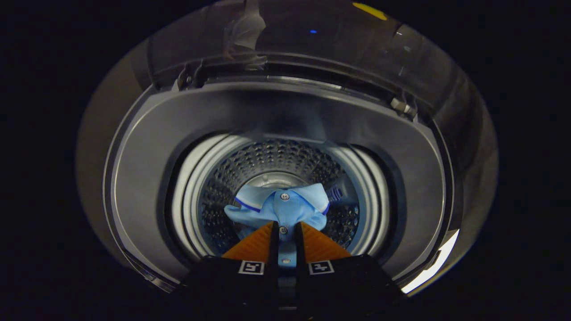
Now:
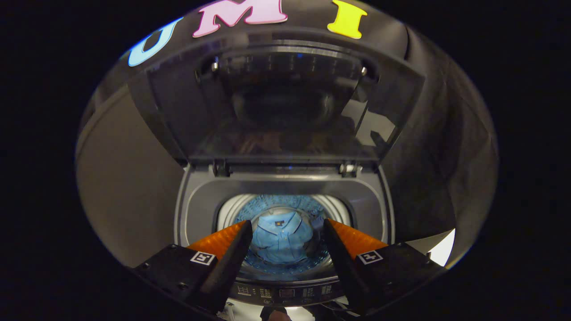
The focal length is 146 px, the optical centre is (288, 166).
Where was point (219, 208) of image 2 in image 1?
[182, 156]
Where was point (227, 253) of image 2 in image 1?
on the gripper
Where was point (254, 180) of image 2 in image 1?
[241, 90]
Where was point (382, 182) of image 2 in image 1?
[437, 141]
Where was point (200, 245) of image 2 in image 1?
on the gripper
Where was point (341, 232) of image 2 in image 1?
on the gripper
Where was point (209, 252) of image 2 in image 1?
on the gripper
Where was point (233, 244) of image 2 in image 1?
on the gripper
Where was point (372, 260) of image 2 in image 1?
on the gripper
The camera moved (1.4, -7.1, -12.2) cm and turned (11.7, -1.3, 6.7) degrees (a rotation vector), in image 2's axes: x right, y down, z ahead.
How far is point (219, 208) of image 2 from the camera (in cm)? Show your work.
In image 1: (182, 156)
Lens distortion: too large to triangulate
Estimated depth ≈ 28.0 cm
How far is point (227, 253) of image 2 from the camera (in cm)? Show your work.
In image 1: it moves with the camera, so can't triangulate
Estimated depth ≈ 8.1 cm
